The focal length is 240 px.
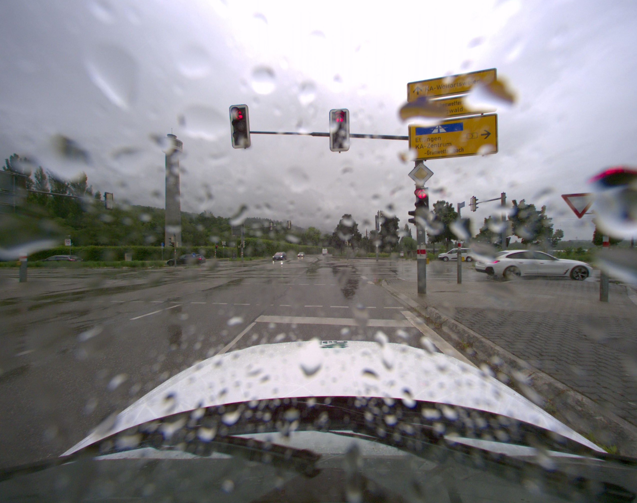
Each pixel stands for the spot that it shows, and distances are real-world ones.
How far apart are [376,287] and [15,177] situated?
20564mm

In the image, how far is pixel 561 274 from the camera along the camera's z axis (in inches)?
441

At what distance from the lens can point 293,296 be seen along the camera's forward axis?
25.7 feet

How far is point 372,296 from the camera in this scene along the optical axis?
25.7 ft

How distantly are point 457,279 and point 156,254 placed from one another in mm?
49876

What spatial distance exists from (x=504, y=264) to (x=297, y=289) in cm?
1017

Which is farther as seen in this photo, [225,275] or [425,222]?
[225,275]

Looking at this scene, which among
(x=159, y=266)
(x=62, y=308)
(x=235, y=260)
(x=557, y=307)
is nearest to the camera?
(x=557, y=307)

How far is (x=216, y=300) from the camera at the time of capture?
7.53m

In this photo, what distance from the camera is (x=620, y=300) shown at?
6718 mm

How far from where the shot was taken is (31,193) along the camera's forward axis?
47.4 ft

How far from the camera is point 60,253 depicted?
41.2 m

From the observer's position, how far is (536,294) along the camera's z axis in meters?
7.51

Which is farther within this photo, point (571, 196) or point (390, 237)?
point (390, 237)

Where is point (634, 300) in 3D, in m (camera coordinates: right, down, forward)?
(9.10, 1.39, 6.77)

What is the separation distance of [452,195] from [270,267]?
17693 mm

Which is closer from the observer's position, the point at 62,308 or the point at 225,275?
the point at 62,308

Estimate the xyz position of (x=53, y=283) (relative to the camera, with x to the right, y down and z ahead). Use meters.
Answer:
(-13.68, 1.65, 12.96)

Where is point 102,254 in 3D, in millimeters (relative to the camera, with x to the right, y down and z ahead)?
(-36402, 391, 41911)

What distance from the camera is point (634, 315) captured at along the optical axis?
529 centimetres

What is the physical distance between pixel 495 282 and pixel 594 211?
40478mm

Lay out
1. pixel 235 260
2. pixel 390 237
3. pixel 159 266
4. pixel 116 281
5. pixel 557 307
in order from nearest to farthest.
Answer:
pixel 557 307
pixel 116 281
pixel 159 266
pixel 235 260
pixel 390 237

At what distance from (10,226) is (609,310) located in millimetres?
25459
